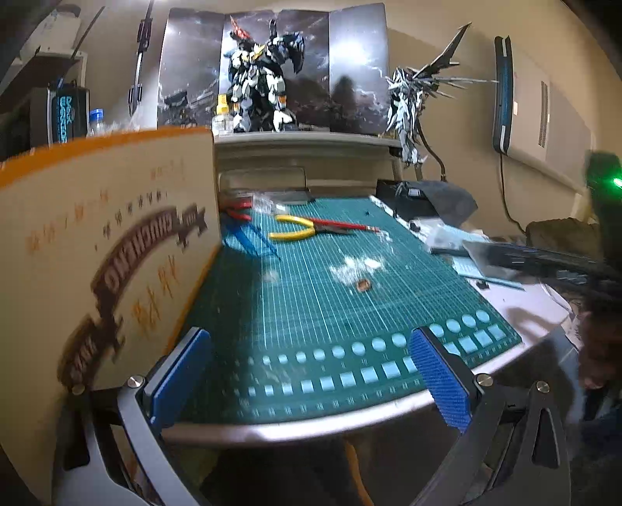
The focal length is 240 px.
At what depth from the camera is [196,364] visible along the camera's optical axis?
8.8 cm

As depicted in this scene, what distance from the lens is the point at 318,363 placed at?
15.7cm

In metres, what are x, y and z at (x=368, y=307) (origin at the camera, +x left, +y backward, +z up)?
(-0.053, -0.210, -0.042)

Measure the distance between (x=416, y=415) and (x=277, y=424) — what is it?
9.2 centimetres

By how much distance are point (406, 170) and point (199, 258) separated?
0.580m

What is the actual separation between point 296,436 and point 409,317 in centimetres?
13.9

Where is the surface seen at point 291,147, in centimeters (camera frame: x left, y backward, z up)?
(4.4, -51.8, 26.6)

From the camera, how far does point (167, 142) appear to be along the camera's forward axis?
5.44 inches

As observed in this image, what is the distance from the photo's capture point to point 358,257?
0.288 metres

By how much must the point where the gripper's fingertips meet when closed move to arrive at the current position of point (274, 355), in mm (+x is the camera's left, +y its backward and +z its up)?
(26, -31, -33)

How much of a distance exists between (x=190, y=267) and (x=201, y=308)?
0.039m

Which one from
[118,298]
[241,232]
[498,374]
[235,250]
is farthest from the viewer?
[241,232]

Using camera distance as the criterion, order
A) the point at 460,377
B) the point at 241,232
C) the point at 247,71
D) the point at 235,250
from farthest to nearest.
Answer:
the point at 247,71 > the point at 241,232 > the point at 235,250 > the point at 460,377

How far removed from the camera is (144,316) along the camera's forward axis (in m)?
0.120

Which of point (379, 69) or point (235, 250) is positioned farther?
point (379, 69)

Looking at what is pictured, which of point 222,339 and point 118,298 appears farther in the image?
point 222,339

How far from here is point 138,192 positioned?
0.372 ft

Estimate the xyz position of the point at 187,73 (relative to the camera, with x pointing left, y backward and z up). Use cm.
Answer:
(28.1, -37.1, 43.0)

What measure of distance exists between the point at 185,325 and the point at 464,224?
485 millimetres

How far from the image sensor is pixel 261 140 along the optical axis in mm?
417

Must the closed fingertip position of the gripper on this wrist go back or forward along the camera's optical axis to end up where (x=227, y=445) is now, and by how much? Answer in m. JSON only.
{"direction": "back", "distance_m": 0.027}

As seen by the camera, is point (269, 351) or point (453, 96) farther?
point (453, 96)

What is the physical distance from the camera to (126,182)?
0.099m

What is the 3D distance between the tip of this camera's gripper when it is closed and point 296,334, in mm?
56

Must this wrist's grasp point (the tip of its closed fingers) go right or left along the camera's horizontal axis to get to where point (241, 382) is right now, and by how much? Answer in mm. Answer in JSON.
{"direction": "left", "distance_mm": 45}

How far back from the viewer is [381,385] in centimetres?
14.0

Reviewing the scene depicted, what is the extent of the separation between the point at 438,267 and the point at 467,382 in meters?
0.237
